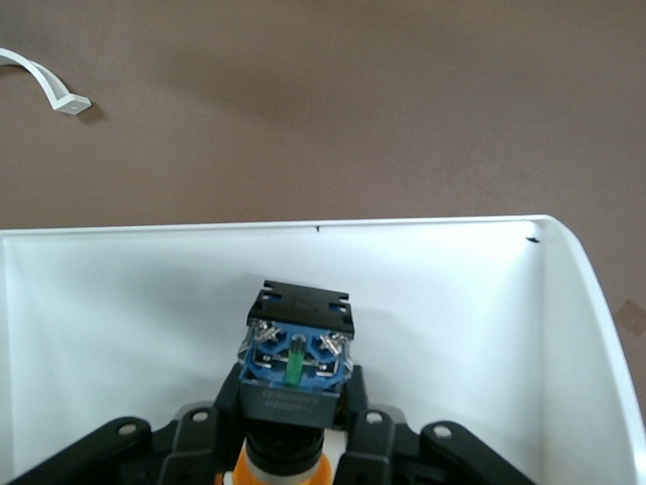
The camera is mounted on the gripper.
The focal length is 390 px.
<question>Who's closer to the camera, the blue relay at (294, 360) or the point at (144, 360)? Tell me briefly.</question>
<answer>It's the blue relay at (294, 360).</answer>
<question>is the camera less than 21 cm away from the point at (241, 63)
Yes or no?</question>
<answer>No</answer>
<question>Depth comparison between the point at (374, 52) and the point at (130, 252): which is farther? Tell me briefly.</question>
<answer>The point at (374, 52) lies farther out.</answer>
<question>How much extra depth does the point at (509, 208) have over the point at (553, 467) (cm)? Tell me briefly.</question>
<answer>Around 20.1 cm, I think.</answer>
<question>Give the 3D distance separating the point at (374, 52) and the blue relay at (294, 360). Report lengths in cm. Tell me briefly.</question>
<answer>Straight line: 33.5 cm.</answer>
